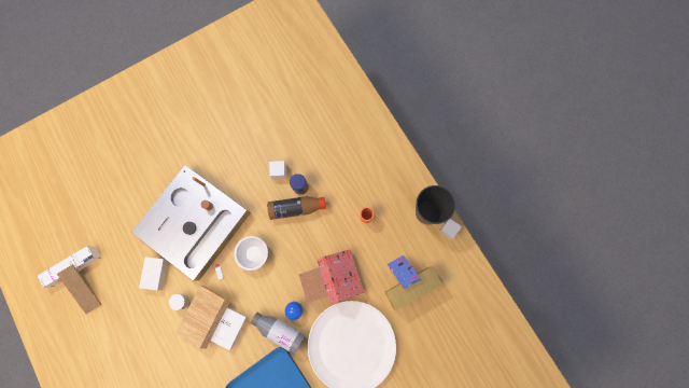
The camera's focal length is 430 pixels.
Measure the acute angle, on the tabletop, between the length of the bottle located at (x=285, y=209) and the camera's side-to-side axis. 8 deg
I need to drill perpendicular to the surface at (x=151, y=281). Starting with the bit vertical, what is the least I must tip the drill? 0 deg
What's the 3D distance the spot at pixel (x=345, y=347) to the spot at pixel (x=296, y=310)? 14.4 cm
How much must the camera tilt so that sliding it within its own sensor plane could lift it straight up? 78 deg
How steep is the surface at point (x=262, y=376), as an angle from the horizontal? 0 deg
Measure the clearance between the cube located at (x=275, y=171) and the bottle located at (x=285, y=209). 5.8 cm
